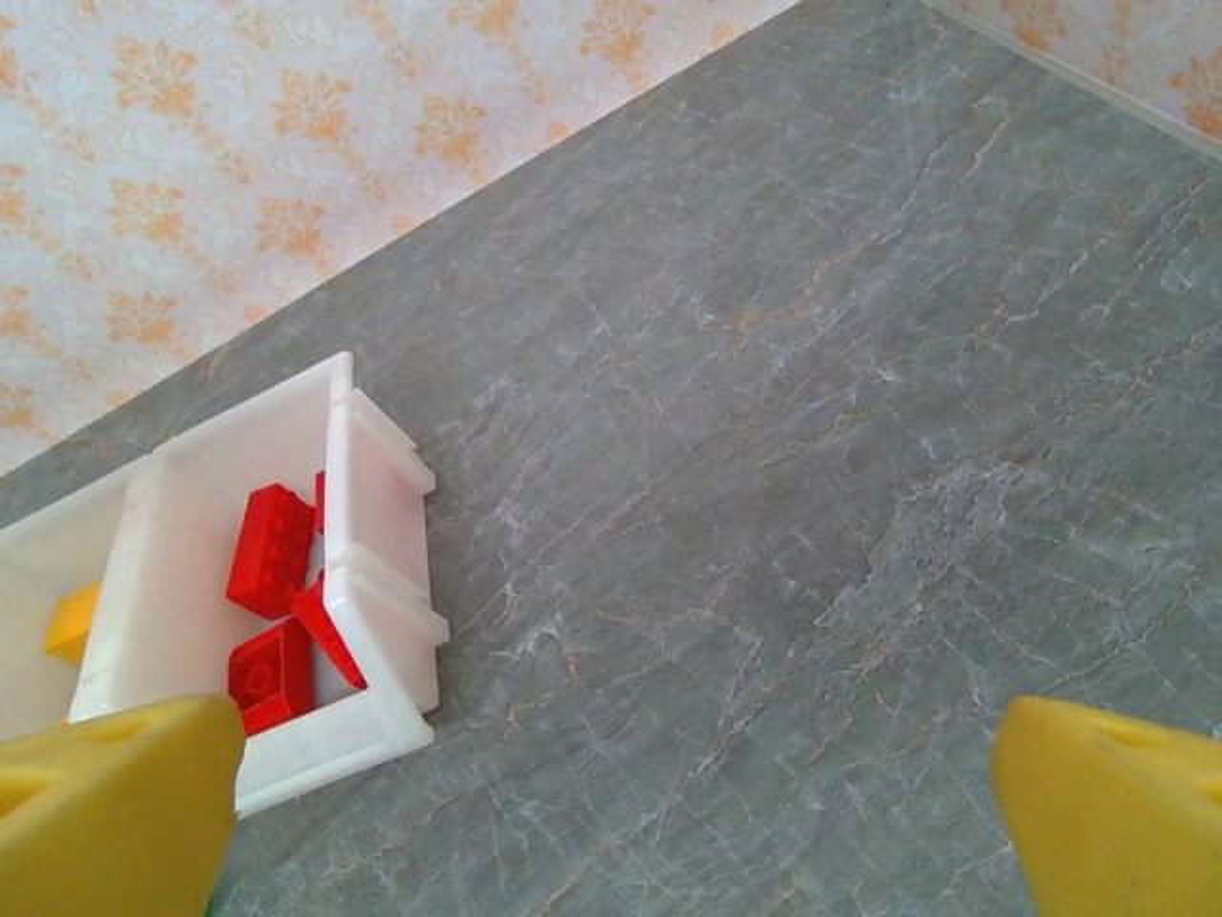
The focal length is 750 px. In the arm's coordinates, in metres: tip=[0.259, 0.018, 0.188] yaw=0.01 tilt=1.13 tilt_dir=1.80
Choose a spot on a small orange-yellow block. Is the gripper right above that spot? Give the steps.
Small orange-yellow block: at (73, 612)
Going straight down, the gripper lands at: (861, 887)
Error right in the picture: about -0.388 m
Error up in the picture: about 0.140 m
Picture right, in the arm's axes = (cos(yaw), sin(yaw)) = (cos(0.01), sin(0.01)) = (1.000, 0.010)
Picture up, in the arm's axes = (-sin(yaw), cos(yaw)) = (-0.010, 1.000)
Move = error right * picture right + error up * picture up = -0.388 * (1.000, 0.010) + 0.140 * (-0.010, 1.000) = (-0.389, 0.136) m
New position = tip + move = (0.259, 0.018) + (-0.389, 0.136) = (-0.130, 0.154) m
Length of the move = sqrt((-0.389)^2 + 0.136^2) = 0.412 m
Lined up (within 0.02 m)? 0.412 >= 0.02, so no
